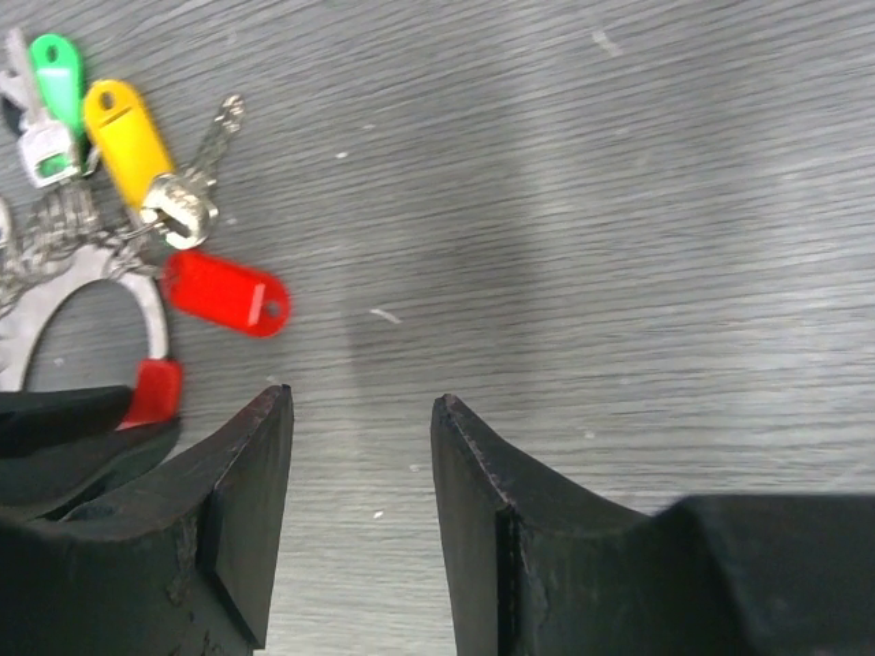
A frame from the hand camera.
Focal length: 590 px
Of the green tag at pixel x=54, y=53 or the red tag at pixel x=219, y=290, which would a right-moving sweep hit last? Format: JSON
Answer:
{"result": "the red tag"}
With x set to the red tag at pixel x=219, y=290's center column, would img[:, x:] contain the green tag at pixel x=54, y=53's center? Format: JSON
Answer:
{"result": "no"}
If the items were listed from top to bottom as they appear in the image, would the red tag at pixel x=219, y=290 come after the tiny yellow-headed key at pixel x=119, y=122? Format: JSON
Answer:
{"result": "yes"}
